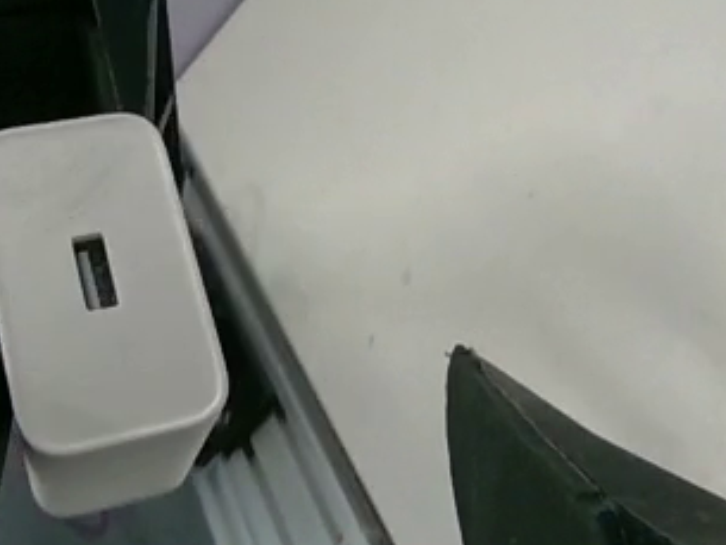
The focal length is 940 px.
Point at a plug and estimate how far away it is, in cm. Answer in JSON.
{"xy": [94, 310], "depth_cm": 13.8}
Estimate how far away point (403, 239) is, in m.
0.545
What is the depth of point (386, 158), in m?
0.588
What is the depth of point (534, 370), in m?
0.443
